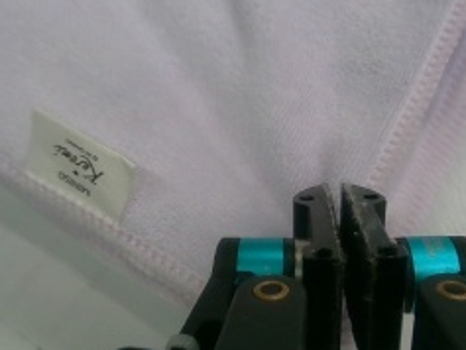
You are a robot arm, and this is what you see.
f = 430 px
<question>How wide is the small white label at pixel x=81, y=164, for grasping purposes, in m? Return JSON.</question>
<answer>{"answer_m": 0.022}</answer>
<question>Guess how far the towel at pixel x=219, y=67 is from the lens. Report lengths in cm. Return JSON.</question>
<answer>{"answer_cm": 17.1}</answer>
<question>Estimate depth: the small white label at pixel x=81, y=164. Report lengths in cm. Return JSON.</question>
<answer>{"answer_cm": 15.0}</answer>
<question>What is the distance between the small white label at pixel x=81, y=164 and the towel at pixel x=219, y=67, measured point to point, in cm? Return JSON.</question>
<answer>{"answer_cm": 6.4}</answer>
